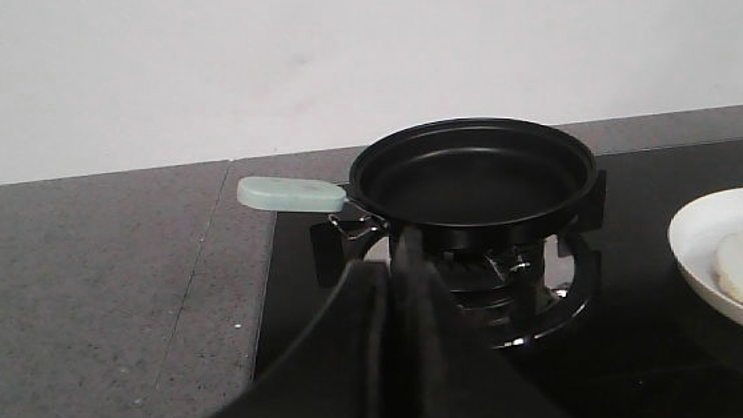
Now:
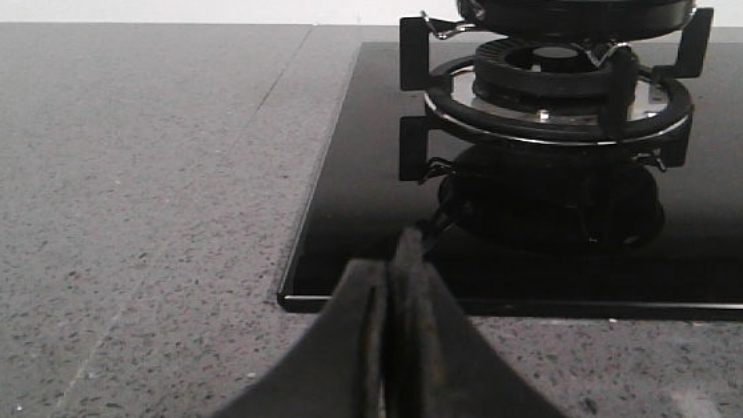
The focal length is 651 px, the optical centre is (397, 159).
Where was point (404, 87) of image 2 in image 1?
[320, 279]
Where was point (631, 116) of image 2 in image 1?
[541, 296]
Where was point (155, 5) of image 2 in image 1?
[60, 163]
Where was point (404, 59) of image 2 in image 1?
[319, 262]
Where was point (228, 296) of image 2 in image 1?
out of view
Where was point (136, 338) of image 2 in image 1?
out of view
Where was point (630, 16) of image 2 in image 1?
[525, 232]
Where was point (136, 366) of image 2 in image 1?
out of view
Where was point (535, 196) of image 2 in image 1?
out of view
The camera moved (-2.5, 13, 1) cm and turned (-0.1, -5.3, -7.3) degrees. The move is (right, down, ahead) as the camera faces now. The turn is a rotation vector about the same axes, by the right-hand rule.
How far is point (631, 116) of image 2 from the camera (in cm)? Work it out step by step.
In image 1: (541, 296)
Lens distortion: small
With the camera's turn undone = (541, 296) rotated by (0.1, 5.3, 7.3) degrees = (586, 320)
Disparity in y = 320 - 116 = 204 px
Pixels from centre = 320 - 159 = 161 px
Depth = (focal length × move down - pixels from centre × move ahead) / disparity = (651 × 13 - 161 × 1) / 204 = (8463 - 161) / 204 = 8302 / 204 = 40.7 cm
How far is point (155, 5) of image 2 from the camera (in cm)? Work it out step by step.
In image 1: (60, 163)
Lens distortion: small
With the camera's turn undone = (60, 163) rotated by (0.1, 5.3, 7.3) degrees = (135, 124)
Disparity in y = 124 - 5 = 119 px
Pixels from centre = 124 - 159 = -35 px
Depth = (focal length × move down - pixels from centre × move ahead) / disparity = (651 × 13 - (-35) × 1) / 119 = (8463 - (-35)) / 119 = 8498 / 119 = 71.4 cm
